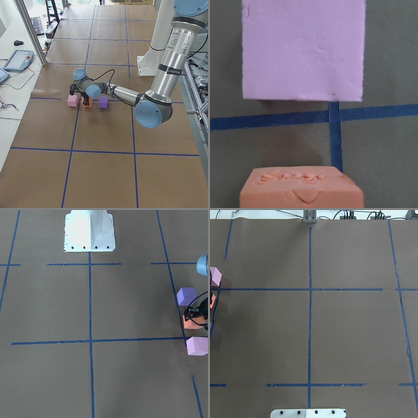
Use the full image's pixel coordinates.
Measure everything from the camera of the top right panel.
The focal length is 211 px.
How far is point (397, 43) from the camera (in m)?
0.170
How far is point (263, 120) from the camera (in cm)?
16.6
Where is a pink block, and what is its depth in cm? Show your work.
Pixel: (303, 48)
Edges: (243, 50), (363, 50)
Apparent size = 363 - 243 = 120 px
Physical size ~ 6.1 cm
Depth = focal length * physical size / apparent size = 211 * 6.1 / 120 = 10.7 cm
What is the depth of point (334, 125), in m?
0.171
